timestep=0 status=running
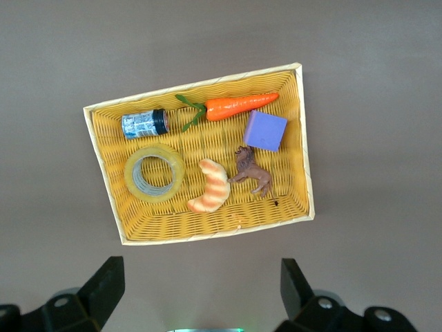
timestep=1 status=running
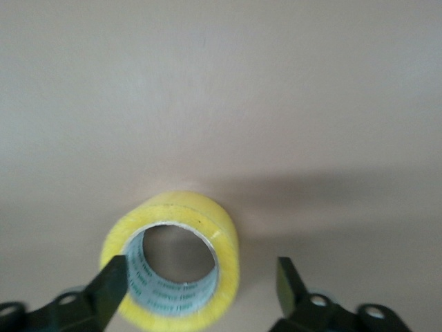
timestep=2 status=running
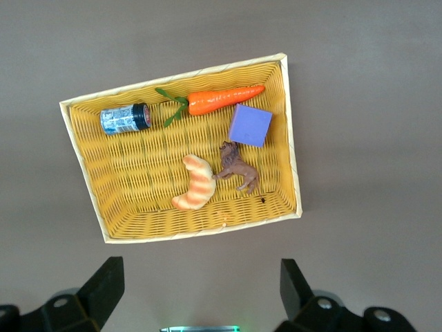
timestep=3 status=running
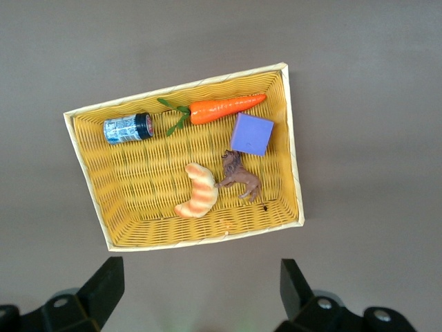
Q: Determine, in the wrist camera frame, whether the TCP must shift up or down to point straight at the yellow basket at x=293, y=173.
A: Up.
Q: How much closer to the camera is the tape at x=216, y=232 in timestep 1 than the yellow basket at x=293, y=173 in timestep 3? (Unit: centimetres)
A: 25.4 centimetres.
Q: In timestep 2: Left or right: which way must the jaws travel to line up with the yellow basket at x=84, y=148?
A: Left.
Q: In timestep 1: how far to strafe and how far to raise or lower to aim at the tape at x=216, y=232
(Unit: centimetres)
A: Right: 0.7 centimetres, up: 0.8 centimetres.
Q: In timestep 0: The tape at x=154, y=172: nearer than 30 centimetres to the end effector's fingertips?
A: No.
